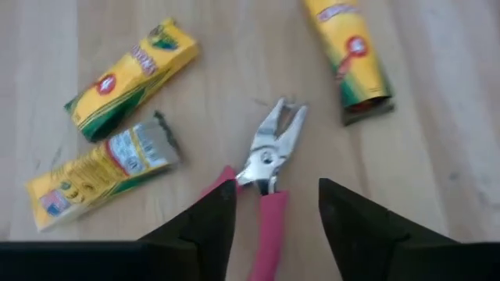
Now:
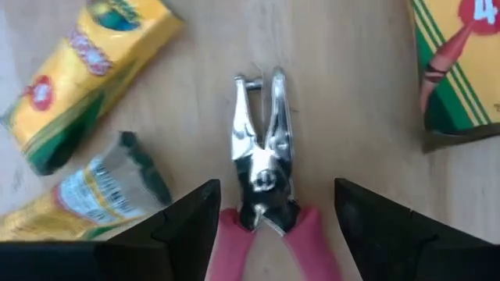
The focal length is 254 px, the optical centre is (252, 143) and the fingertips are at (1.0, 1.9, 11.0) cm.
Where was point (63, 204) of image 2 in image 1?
[110, 152]
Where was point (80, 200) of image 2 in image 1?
[123, 148]
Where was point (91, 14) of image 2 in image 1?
[149, 40]
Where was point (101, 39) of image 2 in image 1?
[153, 53]
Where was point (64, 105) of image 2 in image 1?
[120, 92]
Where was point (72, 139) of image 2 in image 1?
[117, 117]
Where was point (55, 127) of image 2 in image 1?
[110, 106]
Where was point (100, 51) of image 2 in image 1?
[151, 59]
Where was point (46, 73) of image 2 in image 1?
[113, 72]
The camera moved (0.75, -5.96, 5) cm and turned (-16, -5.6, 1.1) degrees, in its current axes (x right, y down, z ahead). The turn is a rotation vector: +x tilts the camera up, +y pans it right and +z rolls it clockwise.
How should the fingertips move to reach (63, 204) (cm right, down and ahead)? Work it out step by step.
In image 1: (110, 152)
Lens distortion: small
Without the rotation = (110, 152) rotated by (16, 5.6, -1.1) degrees = (137, 84)
Shift in y = 84 − 204 = -120 px
Pixels from centre = 84 − 143 = -59 px
Depth = (focal length × move down − pixels from centre × move ahead) / shift = (254 × (-5.96) − (-59) × 5) / (-120) = (-1513.84 − (-295)) / (-120) = -1218.84 / (-120) = 10.2 cm
Right of the camera = (x − centre x) × depth / focal length = (63 − 252) × 10.2 / 254 = -7.6 cm
Down from the camera = (y − centre y) × depth / focal length = (204 − 143) × 10.2 / 254 = 2.4 cm
From the fingertips = (right, down, depth) − fingertips = (-7.6, 2.4, 10.2) − (1.0, 1.9, 11.0) = (-8.6, 0.5, -0.8) cm
Between the fingers? no
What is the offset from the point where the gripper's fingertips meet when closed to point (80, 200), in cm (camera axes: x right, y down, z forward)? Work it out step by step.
In image 1: (123, 148)
Lens distortion: small
Without the rotation = (123, 148) rotated by (16, 5.6, -1.1) degrees = (149, 79)
Shift in y = 79 − 200 = -121 px
Pixels from centre = 79 − 143 = -64 px
Depth = (focal length × move down − pixels from centre × move ahead) / shift = (254 × (-5.96) − (-64) × 5) / (-121) = (-1513.84 − (-320)) / (-121) = -1193.84 / (-121) = 9.9 cm
Right of the camera = (x − centre x) × depth / focal length = (80 − 252) × 9.9 / 254 = -6.7 cm
Down from the camera = (y − centre y) × depth / focal length = (200 − 143) × 9.9 / 254 = 2.2 cm
From the fingertips = (right, down, depth) − fingertips = (-6.7, 2.2, 9.9) − (1.0, 1.9, 11.0) = (-7.7, 0.3, -1.1) cm
Between the fingers? no
